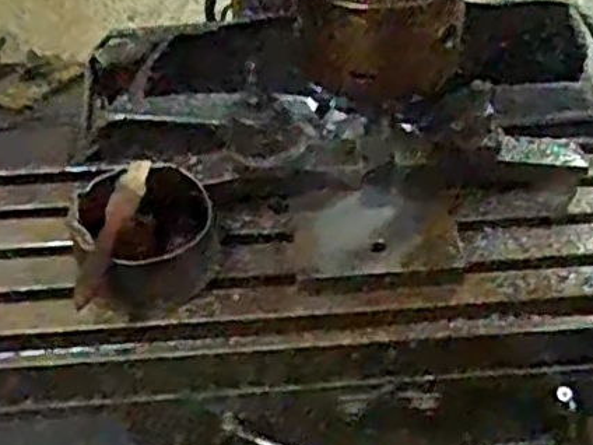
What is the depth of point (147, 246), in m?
0.590
